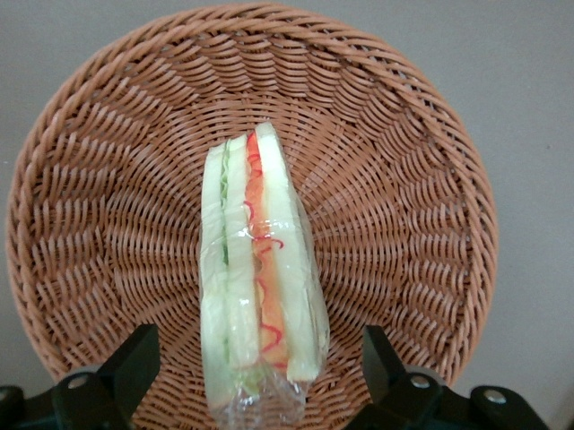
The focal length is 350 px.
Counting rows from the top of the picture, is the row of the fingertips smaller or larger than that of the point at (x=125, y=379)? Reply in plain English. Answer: The row number is smaller for the fingertips.
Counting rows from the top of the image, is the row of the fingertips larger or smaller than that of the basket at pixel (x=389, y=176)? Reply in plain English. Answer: The row number is larger for the fingertips.
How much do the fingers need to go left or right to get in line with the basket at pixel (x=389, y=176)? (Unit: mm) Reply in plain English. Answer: For the fingers to line up with the basket, the hand should shift 81 millimeters to the right.
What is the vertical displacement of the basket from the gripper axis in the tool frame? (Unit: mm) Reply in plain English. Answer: In the eye-in-hand camera, the up/down gap between the gripper's aim and the basket is 68 millimeters up.
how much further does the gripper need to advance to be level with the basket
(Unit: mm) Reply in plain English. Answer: To be level with the basket, the gripper must still advance 86 millimeters.
